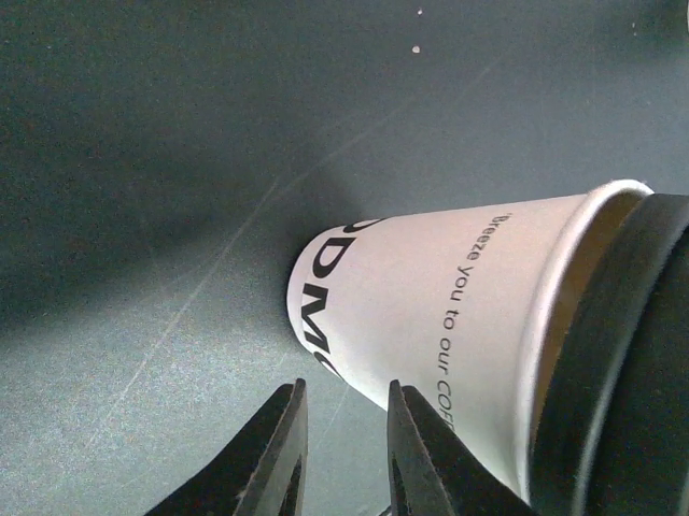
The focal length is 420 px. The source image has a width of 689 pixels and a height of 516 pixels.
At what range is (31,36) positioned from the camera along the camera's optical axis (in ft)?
0.386

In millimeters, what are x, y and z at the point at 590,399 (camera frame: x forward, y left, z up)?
(68, -40, -23)

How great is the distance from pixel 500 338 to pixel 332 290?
0.061 meters

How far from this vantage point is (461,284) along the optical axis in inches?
3.54

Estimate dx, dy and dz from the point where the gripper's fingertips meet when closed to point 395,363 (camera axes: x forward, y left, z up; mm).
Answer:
(6, -11, 8)

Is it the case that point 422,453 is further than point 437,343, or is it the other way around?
point 437,343

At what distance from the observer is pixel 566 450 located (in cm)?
7.1

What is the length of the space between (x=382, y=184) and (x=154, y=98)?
10.1 cm

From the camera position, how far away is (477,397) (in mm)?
82

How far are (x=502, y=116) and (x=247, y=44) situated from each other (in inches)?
6.12

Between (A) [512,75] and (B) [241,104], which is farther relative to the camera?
(A) [512,75]

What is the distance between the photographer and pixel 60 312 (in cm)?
12.9

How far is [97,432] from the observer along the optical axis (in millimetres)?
139

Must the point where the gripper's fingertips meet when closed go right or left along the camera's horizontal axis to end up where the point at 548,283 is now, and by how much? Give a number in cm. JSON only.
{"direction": "right", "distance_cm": 3.6}

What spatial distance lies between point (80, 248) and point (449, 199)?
0.169 metres

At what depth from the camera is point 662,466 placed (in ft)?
0.209

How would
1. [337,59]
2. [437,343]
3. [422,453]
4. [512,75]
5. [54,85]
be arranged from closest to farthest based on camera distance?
[422,453] < [437,343] < [54,85] < [337,59] < [512,75]

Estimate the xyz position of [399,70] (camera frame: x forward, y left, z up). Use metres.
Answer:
(0.196, -0.025, 0.088)

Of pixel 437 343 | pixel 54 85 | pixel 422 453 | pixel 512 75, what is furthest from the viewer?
pixel 512 75

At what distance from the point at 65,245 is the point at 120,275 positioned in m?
0.018

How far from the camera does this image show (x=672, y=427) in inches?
2.49

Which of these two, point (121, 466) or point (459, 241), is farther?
point (121, 466)

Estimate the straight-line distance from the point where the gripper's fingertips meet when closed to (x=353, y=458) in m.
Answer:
0.128

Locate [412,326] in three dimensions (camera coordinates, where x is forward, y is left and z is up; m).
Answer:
(0.097, -0.015, -0.015)

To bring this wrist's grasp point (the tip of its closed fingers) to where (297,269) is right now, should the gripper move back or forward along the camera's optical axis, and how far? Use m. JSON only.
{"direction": "forward", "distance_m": 0.069}

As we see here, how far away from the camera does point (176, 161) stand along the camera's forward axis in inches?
5.65

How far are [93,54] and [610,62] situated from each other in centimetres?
34.2
